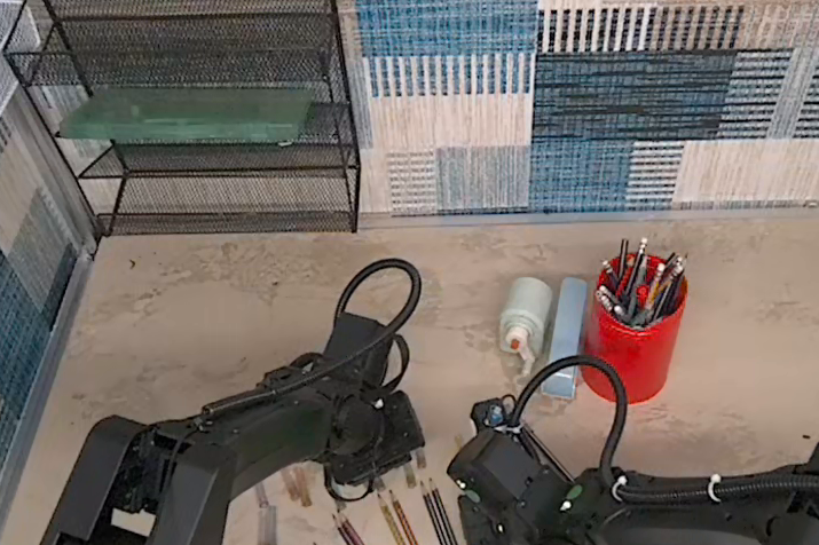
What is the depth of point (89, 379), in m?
1.094
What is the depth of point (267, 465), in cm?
63.1
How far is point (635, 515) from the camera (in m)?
0.637
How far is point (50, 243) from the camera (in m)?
1.185
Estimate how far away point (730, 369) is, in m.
1.065
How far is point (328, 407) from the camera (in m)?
0.711
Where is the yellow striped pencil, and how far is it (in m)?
(386, 507), 0.953 m
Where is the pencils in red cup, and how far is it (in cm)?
(637, 287), 97.2 cm
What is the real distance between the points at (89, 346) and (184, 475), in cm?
67.3
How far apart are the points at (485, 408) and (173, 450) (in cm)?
37.6
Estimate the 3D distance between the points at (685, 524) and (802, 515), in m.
0.085
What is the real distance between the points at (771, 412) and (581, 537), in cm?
45.9
